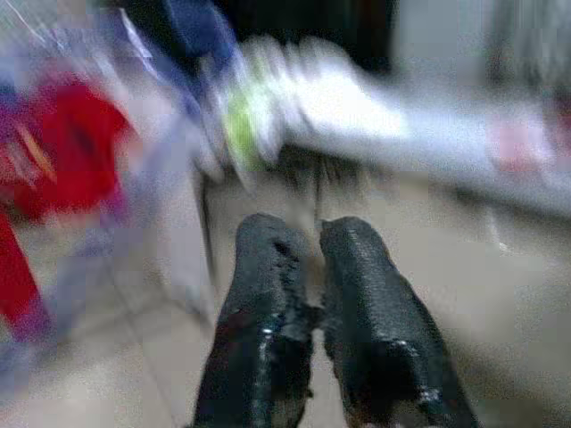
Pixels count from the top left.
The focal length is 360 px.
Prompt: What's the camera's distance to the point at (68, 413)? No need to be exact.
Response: I'd say 880 millimeters.

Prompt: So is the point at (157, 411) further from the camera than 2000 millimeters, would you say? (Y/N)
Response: N

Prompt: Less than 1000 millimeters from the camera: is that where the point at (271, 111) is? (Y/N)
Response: Y

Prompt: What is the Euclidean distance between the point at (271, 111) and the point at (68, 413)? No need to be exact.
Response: 889 millimeters

